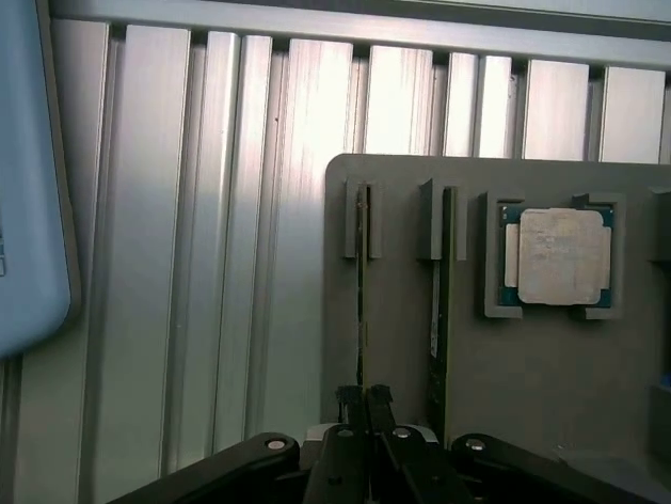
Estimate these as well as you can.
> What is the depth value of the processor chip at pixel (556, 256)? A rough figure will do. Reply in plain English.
Somewhere near 7 inches.
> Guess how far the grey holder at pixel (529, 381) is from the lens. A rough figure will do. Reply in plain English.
8 inches.
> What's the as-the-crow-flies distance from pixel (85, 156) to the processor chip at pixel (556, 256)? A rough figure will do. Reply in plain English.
They're about 9 inches apart.
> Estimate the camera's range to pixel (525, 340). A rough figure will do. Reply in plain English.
Roughly 8 inches.
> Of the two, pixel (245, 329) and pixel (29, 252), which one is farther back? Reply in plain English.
Pixel (245, 329) is more distant.
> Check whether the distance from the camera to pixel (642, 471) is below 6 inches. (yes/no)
No.
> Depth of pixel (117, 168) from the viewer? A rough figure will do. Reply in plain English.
Its depth is about 8 inches.
